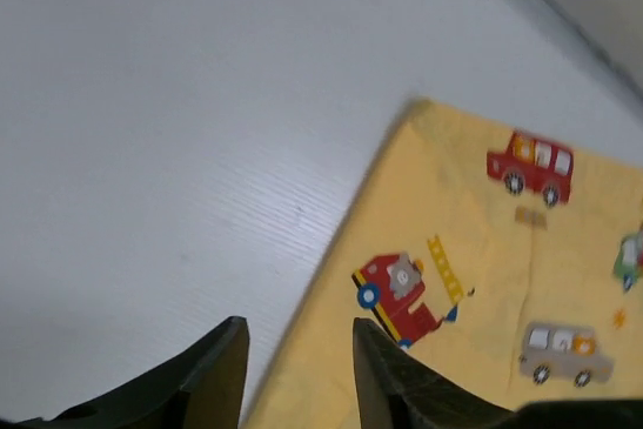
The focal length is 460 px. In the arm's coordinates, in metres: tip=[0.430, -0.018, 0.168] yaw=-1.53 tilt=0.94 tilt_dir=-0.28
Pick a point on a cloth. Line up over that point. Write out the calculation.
Cloth: pixel (538, 248)
Going straight down, the gripper lands at: (211, 298)
Gap right in the image ≈ 0.283 m
Gap up in the image ≈ 0.035 m
Image right, in the arm's axes = (cos(yaw), sin(yaw)) = (cos(-1.53), sin(-1.53)) = (0.041, -0.999)
Image up, in the arm's axes = (-sin(yaw), cos(yaw)) = (0.999, 0.041)
Move = gap right × image right + gap up × image up = 0.283 × (0.041, -0.999) + 0.035 × (0.999, 0.041) = (0.047, -0.281) m
Goal = tip + move = (0.430, -0.018) + (0.047, -0.281) = (0.477, -0.299) m
Distance to move = √(0.047² + (-0.281)²) = 0.285 m
Already lined up (within 0.02 m)? 0.285 ≥ 0.02, so no
